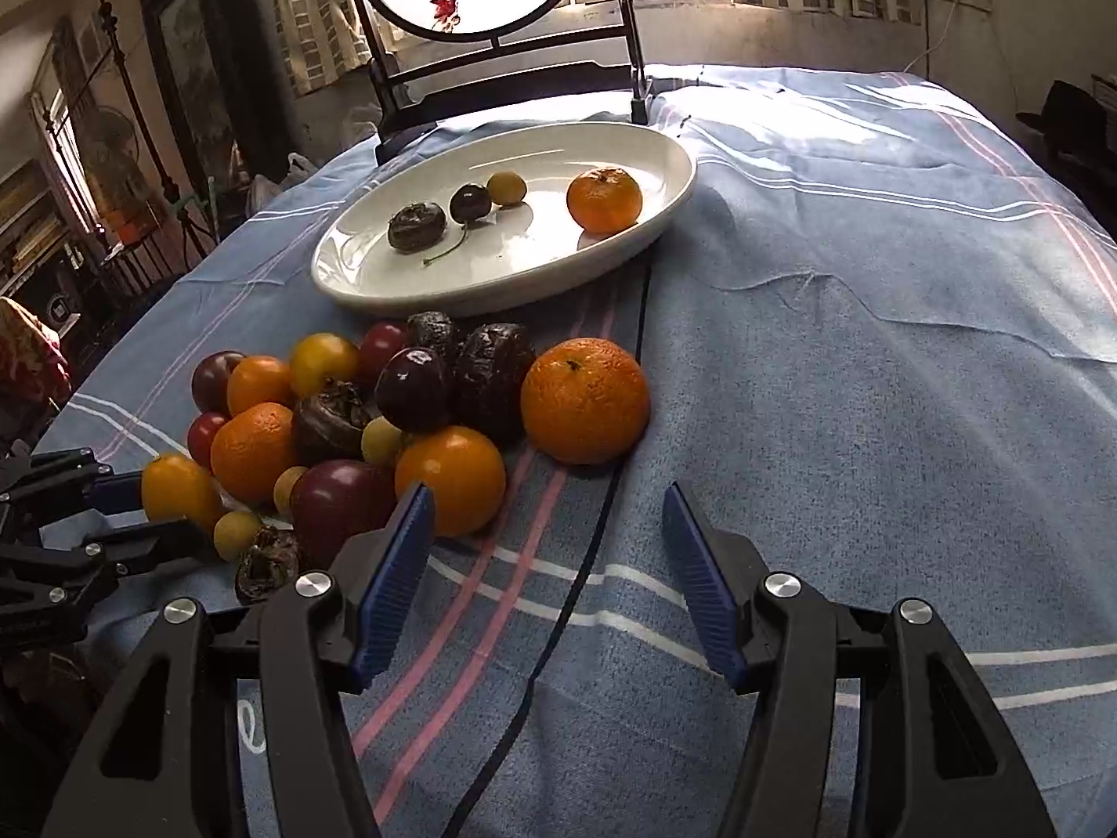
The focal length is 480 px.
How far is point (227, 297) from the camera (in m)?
0.37
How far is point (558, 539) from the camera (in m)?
0.14
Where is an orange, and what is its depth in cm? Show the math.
Position in the image: (584, 391)
Edge pixels: (520, 401), (649, 401)
Apparent size = 649 − 520 = 129 px
Real size ≈ 4.2 cm
Distance = focal length × real size / apparent size = 480 × 4.2 / 129 = 15.6 cm
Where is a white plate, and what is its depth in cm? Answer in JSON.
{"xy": [523, 254], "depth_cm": 27.6}
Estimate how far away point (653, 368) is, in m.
0.18
